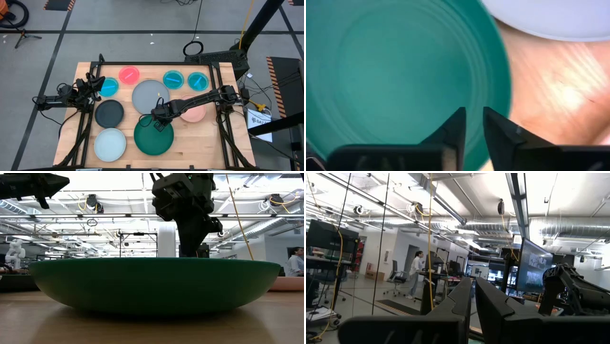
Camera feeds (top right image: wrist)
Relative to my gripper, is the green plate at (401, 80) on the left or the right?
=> Confirmed: left.
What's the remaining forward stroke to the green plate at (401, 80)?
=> Something like 6.8 cm.
